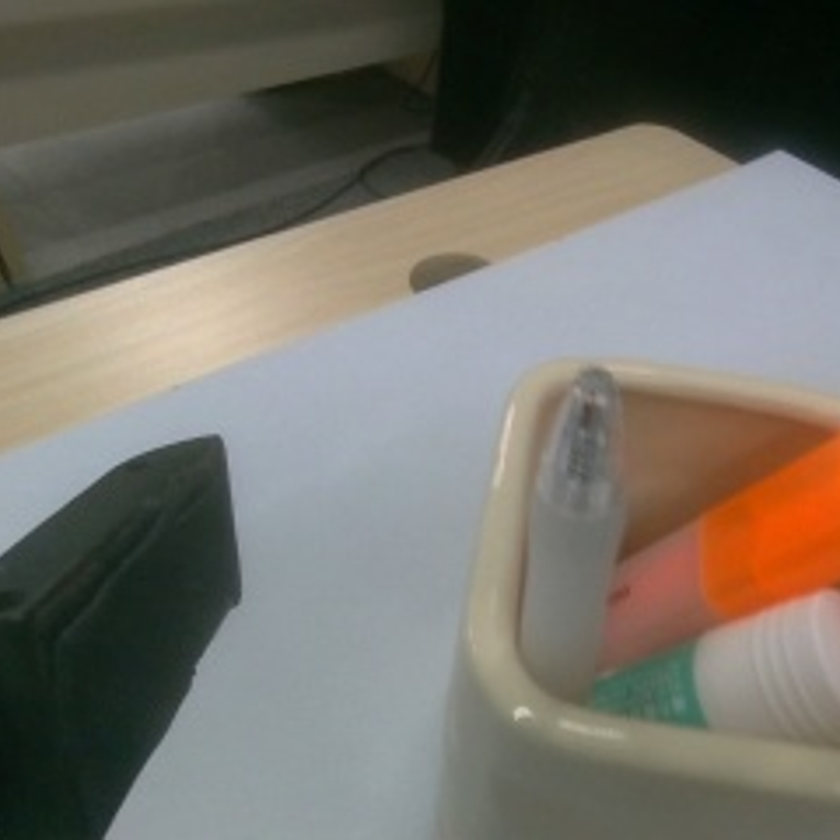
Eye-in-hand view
Q1. Scanning this image left to right, as in English, would you reach the orange highlighter at (820, 523) before or after the centre?
A1. After.

Q2. Leaving out the nearer of the grey pen at (575, 509) and the orange highlighter at (820, 523) to the camera, is the grey pen at (575, 509) the one left?
A2. No.

Q3. If the orange highlighter at (820, 523) and the grey pen at (575, 509) swapped places, which way would the grey pen at (575, 509) have to move across the image, right or left?
A3. Right.

